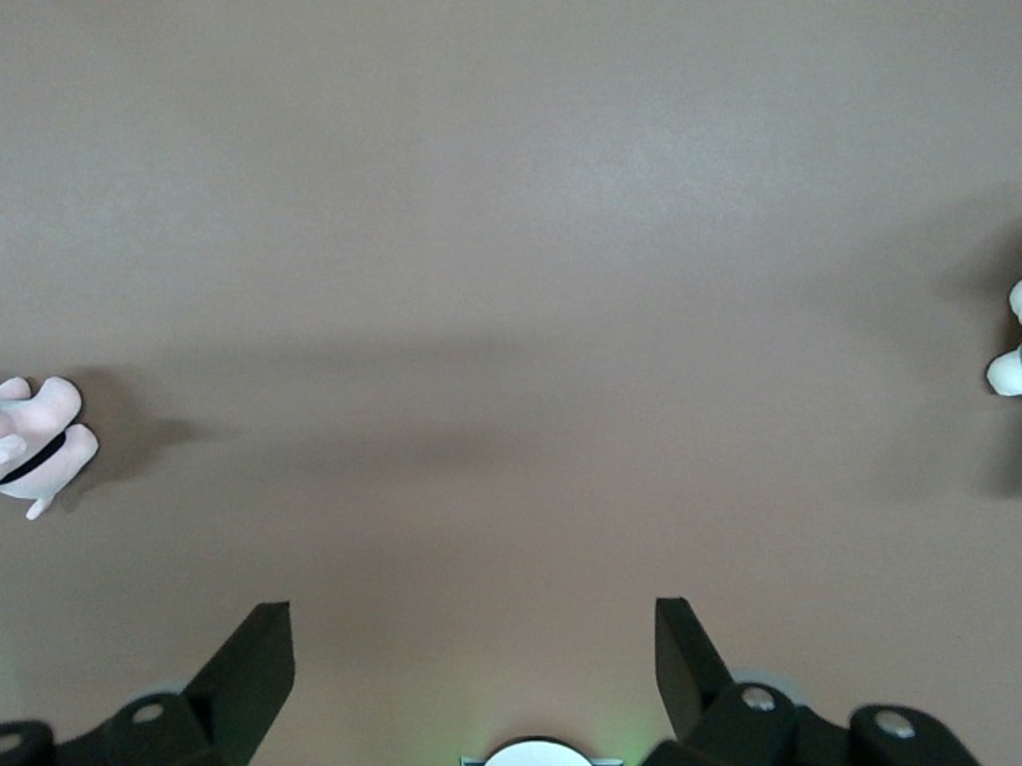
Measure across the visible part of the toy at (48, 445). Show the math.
Physical size ≈ 13.4 cm
Opposite edges: (48, 379), (48, 506)
Size in pixels = 506 − 379 = 127 px
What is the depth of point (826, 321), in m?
0.58
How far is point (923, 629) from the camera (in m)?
0.64
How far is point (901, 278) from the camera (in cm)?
56.3
